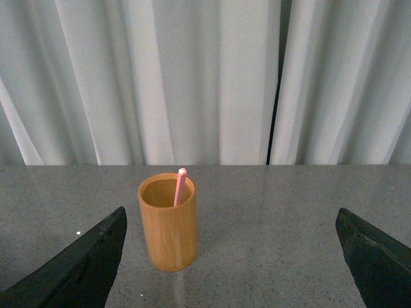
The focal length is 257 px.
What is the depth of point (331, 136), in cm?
62.1
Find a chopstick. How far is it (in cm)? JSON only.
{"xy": [179, 185], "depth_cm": 28.8}
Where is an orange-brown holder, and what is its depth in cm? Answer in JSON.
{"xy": [169, 224], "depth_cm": 34.2}
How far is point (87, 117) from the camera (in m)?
0.596
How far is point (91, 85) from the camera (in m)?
0.547
